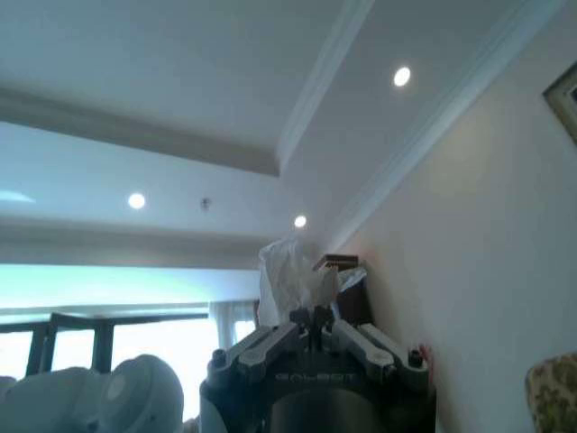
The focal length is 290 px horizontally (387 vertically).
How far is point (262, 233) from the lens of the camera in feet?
10.481

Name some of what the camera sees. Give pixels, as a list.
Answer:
- tissue [287,280]

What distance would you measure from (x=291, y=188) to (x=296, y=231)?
0.597m

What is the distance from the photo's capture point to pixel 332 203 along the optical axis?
3.087 m

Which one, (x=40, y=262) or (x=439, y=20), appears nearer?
(x=439, y=20)

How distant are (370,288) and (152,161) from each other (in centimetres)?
212.0

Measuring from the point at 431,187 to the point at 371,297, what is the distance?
0.981m

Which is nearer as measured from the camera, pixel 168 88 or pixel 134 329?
pixel 168 88

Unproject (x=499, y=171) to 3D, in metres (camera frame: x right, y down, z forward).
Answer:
(1.386, -0.251, 1.936)

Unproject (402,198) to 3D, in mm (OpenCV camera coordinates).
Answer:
(998, -161, 2618)

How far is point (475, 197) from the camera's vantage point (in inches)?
81.08

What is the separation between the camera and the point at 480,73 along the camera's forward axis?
2.061 metres

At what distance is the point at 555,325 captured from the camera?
1.632 metres

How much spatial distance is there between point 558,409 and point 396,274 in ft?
4.366

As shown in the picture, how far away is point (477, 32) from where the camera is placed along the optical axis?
1965mm

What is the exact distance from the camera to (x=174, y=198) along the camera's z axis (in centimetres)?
249.0

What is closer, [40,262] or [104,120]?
[104,120]

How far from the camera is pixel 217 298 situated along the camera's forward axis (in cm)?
359.0
